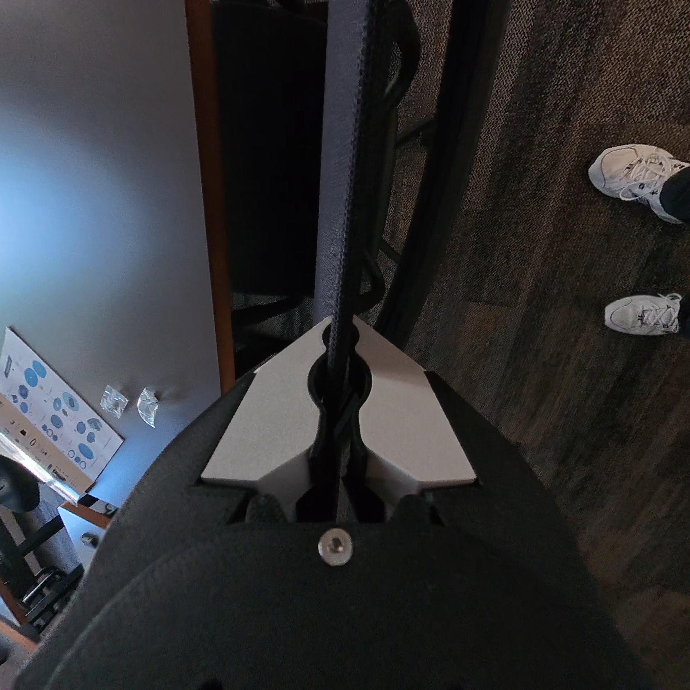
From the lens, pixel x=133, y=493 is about 6.2 cm away.
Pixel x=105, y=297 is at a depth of 41.1 cm.
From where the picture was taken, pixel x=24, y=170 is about 37.3 cm away.
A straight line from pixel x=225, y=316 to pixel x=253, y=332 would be 94.4 cm long.
